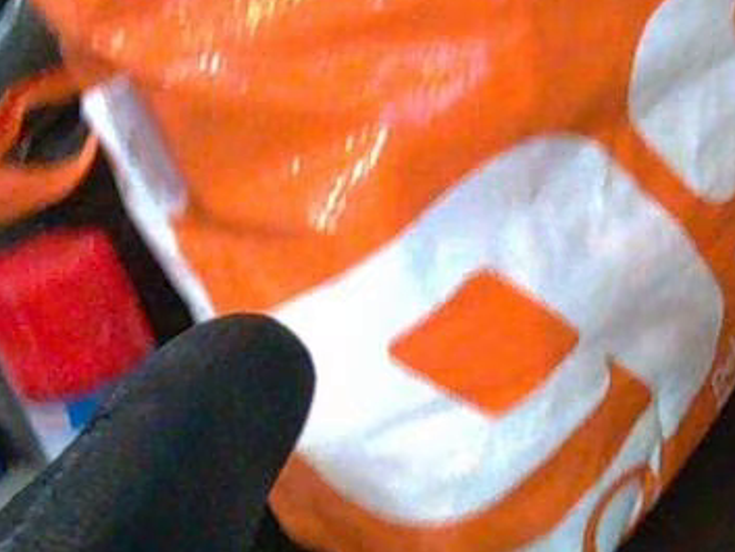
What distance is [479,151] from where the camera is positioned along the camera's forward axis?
299 millimetres

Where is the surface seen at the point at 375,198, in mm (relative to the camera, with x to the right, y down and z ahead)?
(3, -26, 296)

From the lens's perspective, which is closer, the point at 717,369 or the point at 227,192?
the point at 227,192

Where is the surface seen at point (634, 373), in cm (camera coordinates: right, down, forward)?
(12.0, 4.5, 36.7)

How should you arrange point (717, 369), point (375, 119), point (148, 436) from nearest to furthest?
1. point (148, 436)
2. point (375, 119)
3. point (717, 369)

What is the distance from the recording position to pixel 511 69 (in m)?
0.295

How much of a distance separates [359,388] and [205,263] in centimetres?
7.7

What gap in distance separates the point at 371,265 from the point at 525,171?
6.8 cm

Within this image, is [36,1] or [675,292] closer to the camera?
[36,1]

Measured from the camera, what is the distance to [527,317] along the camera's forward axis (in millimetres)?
326

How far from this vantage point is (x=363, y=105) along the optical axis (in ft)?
0.942

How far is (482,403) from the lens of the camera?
329 mm

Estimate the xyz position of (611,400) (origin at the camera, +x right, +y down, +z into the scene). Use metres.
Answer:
(0.107, 0.056, 0.360)

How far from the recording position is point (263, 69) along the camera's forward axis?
11.24 inches

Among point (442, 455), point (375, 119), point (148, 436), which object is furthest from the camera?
point (442, 455)

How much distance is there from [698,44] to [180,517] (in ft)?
1.086

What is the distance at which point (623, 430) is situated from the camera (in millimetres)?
369

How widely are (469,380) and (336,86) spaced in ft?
0.397

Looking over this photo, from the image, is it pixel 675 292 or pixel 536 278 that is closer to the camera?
pixel 536 278

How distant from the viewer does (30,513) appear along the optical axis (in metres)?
0.068

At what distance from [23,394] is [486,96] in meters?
0.239

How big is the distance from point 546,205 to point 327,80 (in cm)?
9.6

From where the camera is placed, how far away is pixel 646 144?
342mm
